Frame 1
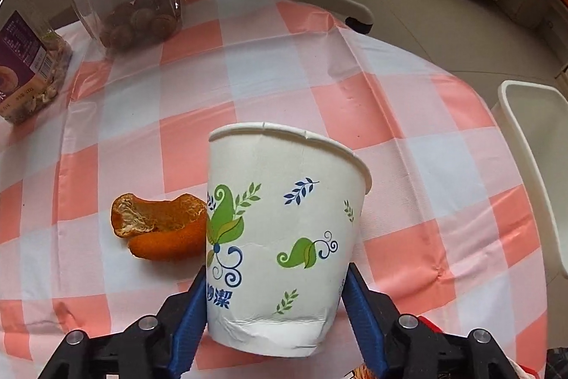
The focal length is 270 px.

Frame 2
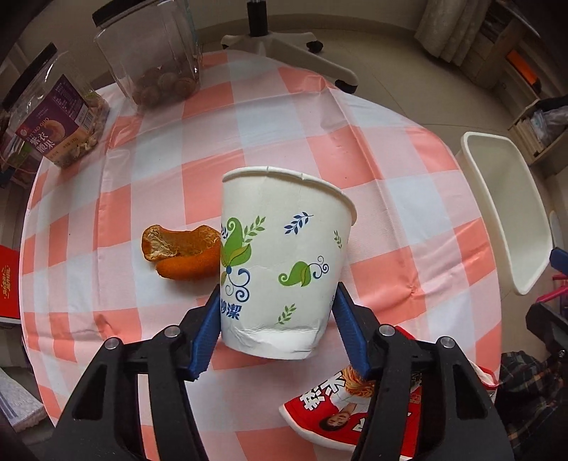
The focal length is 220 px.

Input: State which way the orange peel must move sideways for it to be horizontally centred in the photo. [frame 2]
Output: right
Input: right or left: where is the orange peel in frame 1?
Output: left
